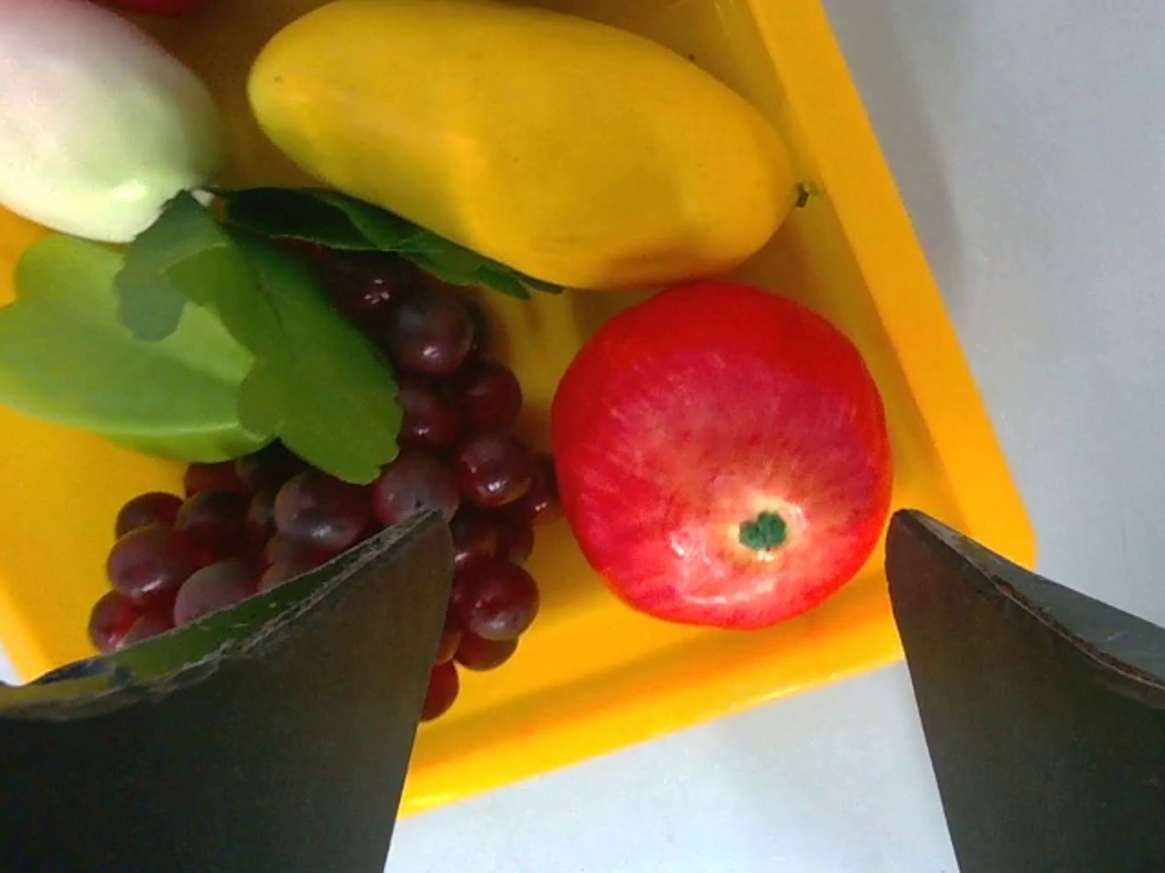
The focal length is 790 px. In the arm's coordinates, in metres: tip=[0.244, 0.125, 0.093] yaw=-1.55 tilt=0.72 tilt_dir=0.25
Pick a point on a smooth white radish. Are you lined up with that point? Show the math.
Smooth white radish: pixel (50, 108)
Where the gripper would land if it went straight down: (668, 528)
Offset right in the picture ≈ -0.146 m
Offset up in the picture ≈ 0.086 m
Picture right, in the arm's axes = (cos(yaw), sin(yaw)) = (cos(-1.55), sin(-1.55)) = (0.021, -1.000)
Picture up, in the arm's axes = (-sin(yaw), cos(yaw)) = (1.000, 0.021)
Move = offset right × picture right + offset up × picture up = -0.146 × (0.021, -1.000) + 0.086 × (1.000, 0.021) = (0.083, 0.148) m
Goal = tip + move = (0.244, 0.125) + (0.083, 0.148) = (0.327, 0.273) m
Length of the move = √(0.083² + 0.148²) = 0.170 m
Lined up (within 0.02 m)? 0.170 ≥ 0.02, so no
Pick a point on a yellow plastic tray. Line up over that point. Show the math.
Yellow plastic tray: pixel (19, 486)
Where the gripper would land if it went straight down: (668, 528)
Offset right in the picture ≈ -0.182 m
Offset up in the picture ≈ -0.006 m (measured in the arm's xy plane; from this camera angle, the point appears above the landing spot)
Picture right, in the arm's axes = (cos(yaw), sin(yaw)) = (cos(-1.55), sin(-1.55)) = (0.021, -1.000)
Picture up, in the arm's axes = (-sin(yaw), cos(yaw)) = (1.000, 0.021)
Move = offset right × picture right + offset up × picture up = -0.182 × (0.021, -1.000) + (-0.006) × (1.000, 0.021) = (-0.010, 0.182) m
Goal = tip + move = (0.244, 0.125) + (-0.010, 0.182) = (0.234, 0.307) m
Length of the move = √((-0.010)² + 0.182²) = 0.182 m
Lined up before the move (within 0.02 m)? 0.182 ≥ 0.02, so no
